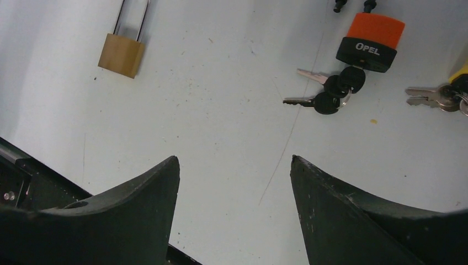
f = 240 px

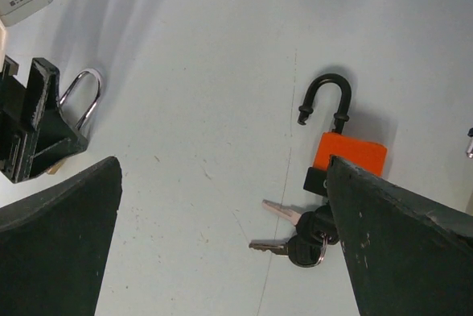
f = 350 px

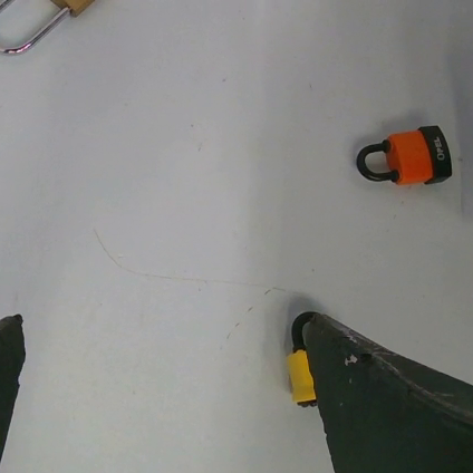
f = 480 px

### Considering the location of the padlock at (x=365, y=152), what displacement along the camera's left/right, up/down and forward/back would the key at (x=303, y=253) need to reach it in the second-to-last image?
right 0.034 metres, up 0.071 metres and back 0.021 metres

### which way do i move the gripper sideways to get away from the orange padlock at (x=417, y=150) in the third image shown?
left

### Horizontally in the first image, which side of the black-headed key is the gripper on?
left

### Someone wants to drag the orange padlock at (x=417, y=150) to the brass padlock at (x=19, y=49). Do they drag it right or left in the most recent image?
left

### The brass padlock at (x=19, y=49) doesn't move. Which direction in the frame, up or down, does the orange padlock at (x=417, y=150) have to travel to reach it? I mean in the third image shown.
up

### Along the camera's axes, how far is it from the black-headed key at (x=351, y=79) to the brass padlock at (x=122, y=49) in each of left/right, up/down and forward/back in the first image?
left 0.244 metres, up 0.055 metres and forward 0.080 metres

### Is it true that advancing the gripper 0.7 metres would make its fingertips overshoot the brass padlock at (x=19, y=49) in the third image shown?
yes

